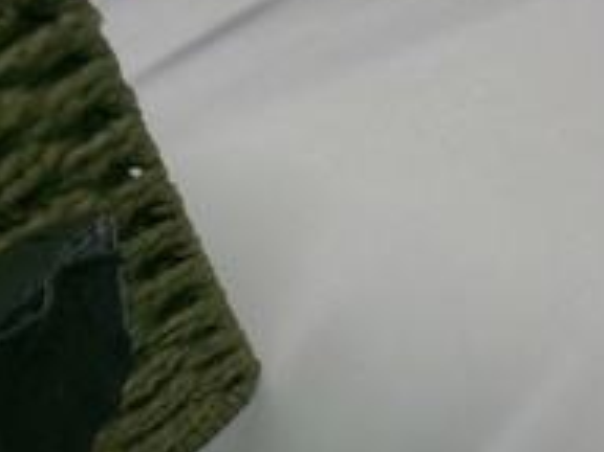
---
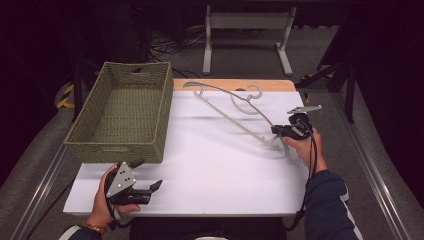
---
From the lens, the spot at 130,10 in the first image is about 45.3 cm away.
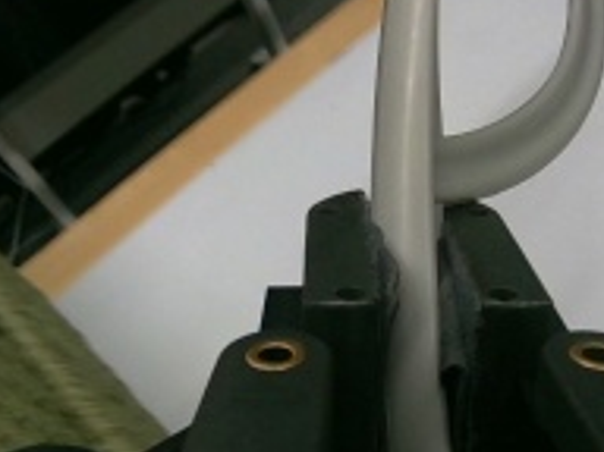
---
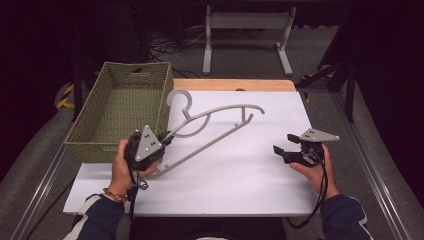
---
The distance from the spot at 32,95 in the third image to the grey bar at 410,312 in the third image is 180.7 cm.
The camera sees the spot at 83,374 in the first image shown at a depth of 8.7 cm.
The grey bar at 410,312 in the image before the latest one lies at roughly 9.4 cm from the camera.
